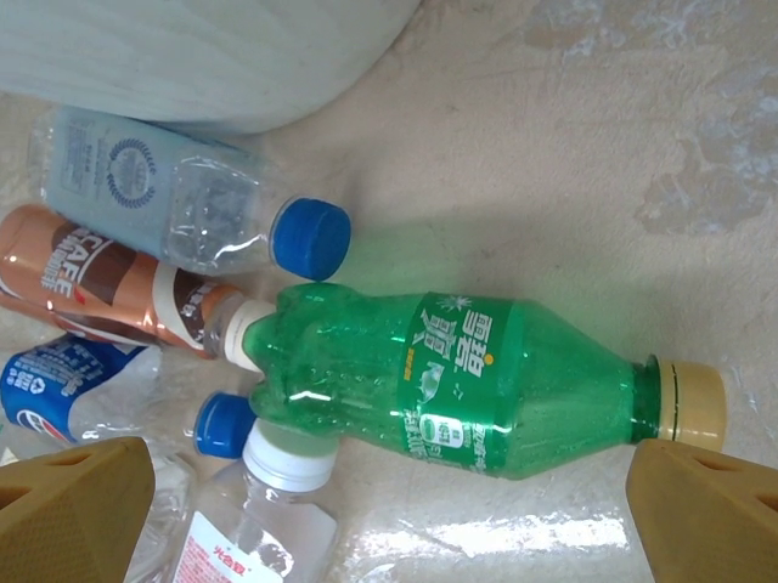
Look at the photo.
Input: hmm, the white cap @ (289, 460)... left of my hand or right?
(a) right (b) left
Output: b
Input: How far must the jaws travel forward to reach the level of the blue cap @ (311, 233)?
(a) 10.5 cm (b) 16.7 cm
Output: a
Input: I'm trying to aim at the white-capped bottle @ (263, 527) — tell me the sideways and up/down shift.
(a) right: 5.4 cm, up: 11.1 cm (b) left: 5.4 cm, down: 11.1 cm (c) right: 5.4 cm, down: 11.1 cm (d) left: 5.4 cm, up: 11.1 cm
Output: b
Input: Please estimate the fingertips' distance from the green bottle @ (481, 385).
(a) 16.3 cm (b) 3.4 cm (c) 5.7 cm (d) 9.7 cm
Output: c
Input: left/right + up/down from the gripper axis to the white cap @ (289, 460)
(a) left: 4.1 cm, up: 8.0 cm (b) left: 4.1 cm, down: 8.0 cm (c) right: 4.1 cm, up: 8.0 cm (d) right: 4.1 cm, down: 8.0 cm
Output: b
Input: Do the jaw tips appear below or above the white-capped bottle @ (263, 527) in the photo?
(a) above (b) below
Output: a
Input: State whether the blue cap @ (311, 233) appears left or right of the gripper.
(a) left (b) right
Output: a
